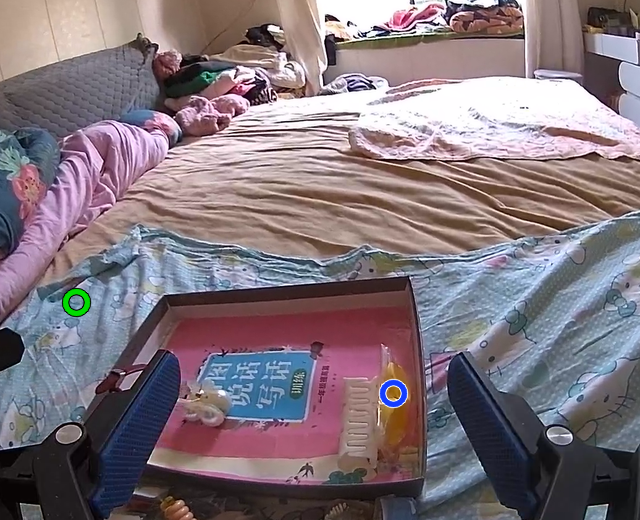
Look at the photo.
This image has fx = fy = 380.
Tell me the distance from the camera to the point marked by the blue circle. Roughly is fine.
27 cm
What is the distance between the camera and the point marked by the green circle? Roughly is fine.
56 cm
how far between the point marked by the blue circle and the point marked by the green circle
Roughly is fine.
56 cm
